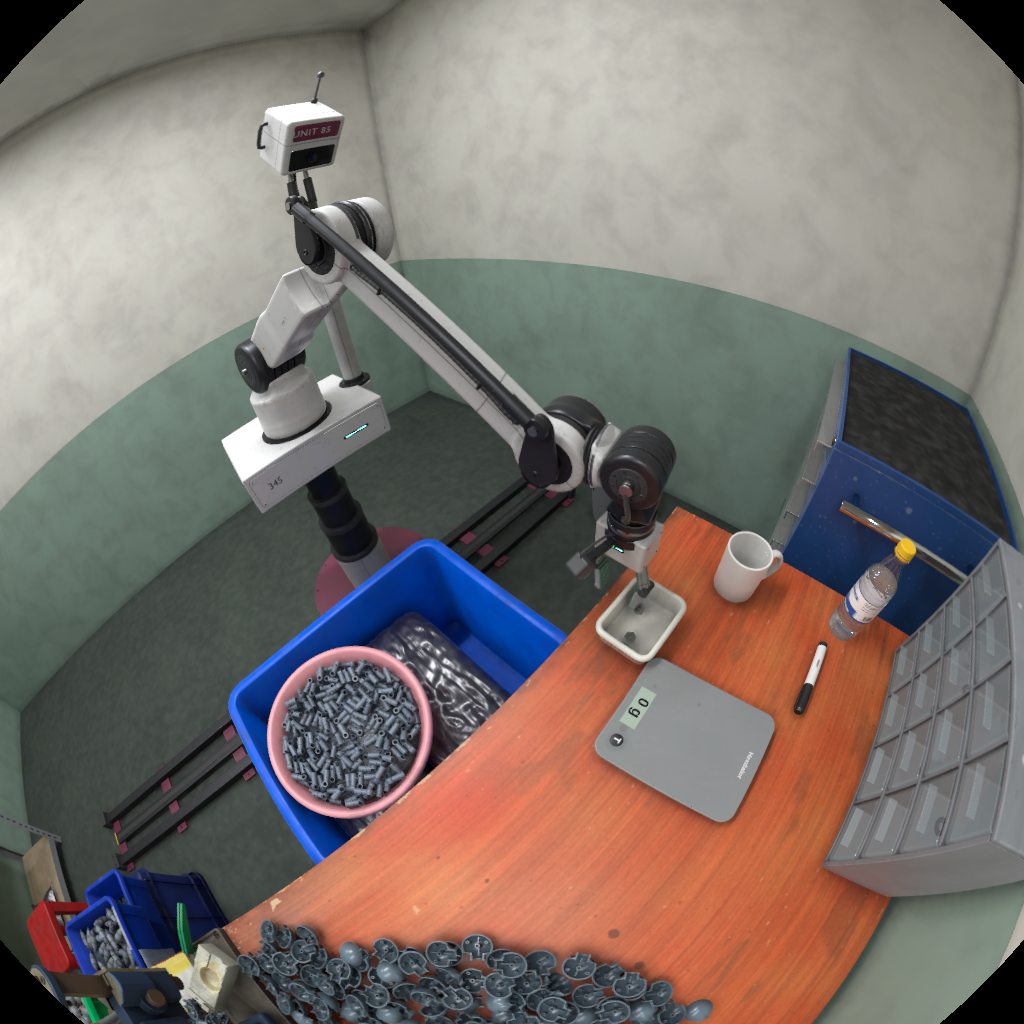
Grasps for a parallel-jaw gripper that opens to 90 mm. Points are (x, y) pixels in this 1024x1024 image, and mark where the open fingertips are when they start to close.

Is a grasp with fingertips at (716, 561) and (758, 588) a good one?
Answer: Yes

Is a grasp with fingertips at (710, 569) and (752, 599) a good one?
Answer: No

